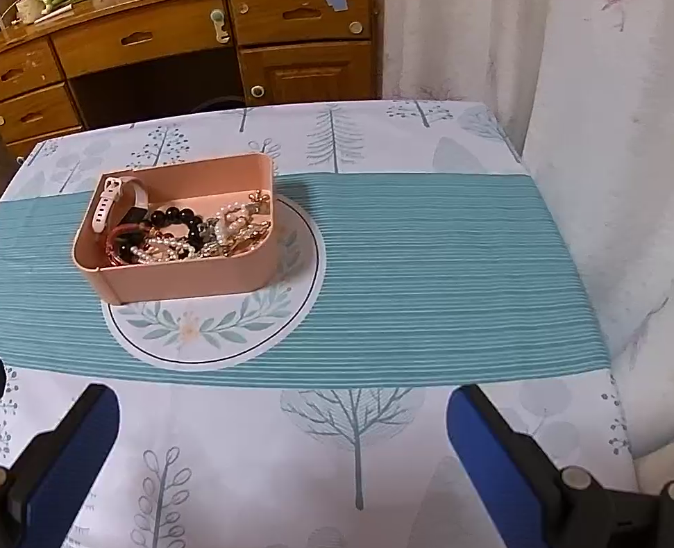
The point at (408, 143) lies at roughly 0.468 m from the camera.
The depth of the point at (440, 426) is 0.274 m.
Along the camera's viewing axis, the point at (116, 176) is 0.378 m out.
The distance separating the point at (116, 176) and the point at (440, 426) is roughly 0.371 m.
Of the point at (244, 42) and the point at (35, 330), the camera is farther from the point at (244, 42).
Weighing the point at (87, 313) against the point at (492, 423) for camera distance, the nearer is the point at (492, 423).
